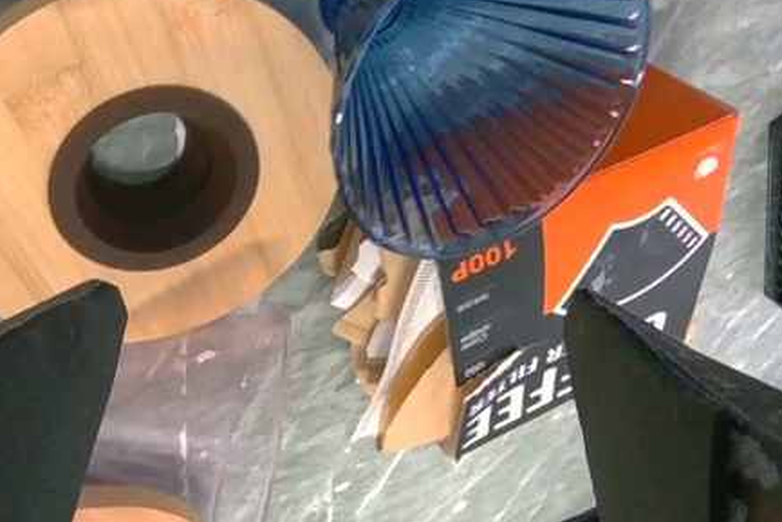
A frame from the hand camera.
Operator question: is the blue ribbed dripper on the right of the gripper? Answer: Yes
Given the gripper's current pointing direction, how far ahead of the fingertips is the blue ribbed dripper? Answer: About 11.5 centimetres
